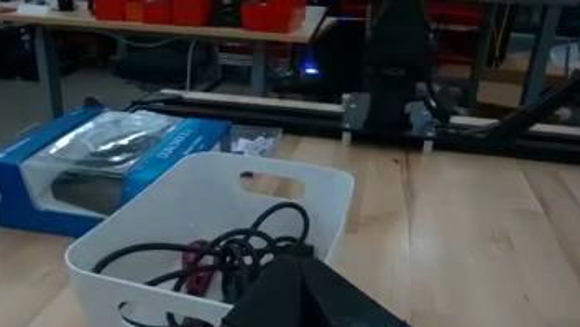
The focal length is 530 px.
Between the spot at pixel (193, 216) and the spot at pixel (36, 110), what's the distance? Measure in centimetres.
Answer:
396.2 cm
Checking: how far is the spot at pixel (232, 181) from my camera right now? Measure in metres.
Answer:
0.427 m
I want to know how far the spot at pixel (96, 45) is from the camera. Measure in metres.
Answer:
4.440 m
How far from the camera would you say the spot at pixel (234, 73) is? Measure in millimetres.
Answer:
3545 mm
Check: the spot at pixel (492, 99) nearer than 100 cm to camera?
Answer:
no
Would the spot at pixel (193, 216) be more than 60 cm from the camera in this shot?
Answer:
no
